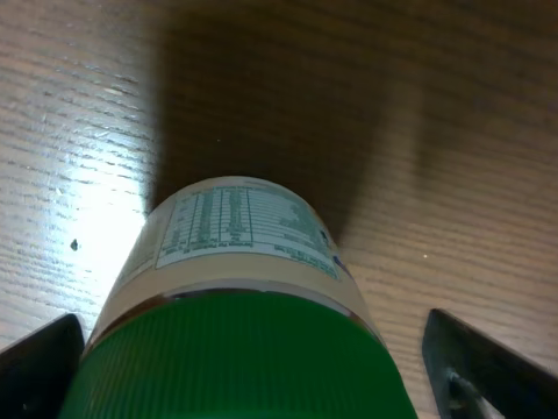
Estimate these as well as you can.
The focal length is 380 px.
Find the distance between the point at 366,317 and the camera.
approx. 3.0 inches
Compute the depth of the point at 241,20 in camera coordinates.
approx. 4.0 inches
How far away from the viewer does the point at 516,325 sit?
approx. 6.3 inches
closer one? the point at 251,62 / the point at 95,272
the point at 251,62
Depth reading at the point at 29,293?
approx. 5.1 inches
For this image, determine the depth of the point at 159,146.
approx. 4.5 inches
